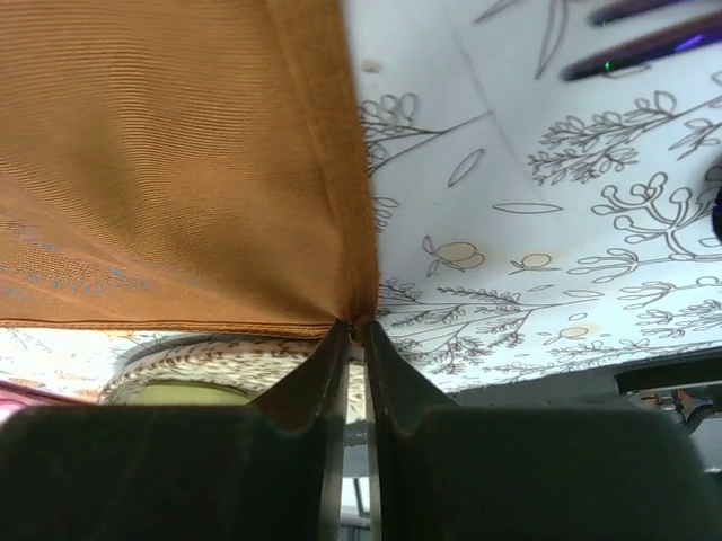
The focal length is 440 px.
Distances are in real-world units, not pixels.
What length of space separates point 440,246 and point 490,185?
2.3cm

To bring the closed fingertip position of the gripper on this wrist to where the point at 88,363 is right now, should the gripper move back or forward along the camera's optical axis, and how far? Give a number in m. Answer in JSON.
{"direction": "forward", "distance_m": 0.063}

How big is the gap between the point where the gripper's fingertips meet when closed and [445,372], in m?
0.07

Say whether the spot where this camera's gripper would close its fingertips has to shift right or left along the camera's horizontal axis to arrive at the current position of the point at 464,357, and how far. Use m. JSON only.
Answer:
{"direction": "right", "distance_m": 0.043}

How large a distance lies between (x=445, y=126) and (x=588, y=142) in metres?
0.03

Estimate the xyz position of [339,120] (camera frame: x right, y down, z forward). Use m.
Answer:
(-0.004, -0.025, 0.071)

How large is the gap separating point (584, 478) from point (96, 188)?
0.10 m

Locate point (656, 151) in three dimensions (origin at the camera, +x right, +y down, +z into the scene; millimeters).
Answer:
(51, -21, 75)

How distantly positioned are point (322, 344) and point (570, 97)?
3.23 inches

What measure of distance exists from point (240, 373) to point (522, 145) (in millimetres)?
150

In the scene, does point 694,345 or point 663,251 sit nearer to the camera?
point 663,251

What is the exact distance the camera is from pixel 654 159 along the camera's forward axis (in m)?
0.08

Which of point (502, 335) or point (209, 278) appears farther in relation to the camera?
point (502, 335)

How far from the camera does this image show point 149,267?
0.385ft

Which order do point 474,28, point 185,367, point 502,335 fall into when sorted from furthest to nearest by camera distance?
point 185,367, point 502,335, point 474,28

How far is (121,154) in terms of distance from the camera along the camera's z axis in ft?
0.27

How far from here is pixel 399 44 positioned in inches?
2.37

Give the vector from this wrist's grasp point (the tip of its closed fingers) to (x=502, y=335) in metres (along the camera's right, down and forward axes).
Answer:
(0.051, 0.002, 0.005)

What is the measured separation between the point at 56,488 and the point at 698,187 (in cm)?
10.5

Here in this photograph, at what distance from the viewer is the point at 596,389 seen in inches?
8.52

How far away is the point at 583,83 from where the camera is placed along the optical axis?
0.06m

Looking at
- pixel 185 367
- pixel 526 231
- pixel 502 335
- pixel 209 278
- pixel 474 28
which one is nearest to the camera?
pixel 474 28

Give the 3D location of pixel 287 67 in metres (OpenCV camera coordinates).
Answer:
(-0.011, -0.030, 0.063)

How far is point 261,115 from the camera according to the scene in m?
0.07

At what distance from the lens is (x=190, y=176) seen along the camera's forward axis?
8.6 centimetres

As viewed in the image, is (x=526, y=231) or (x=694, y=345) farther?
(x=694, y=345)

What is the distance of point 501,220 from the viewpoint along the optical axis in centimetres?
9.5
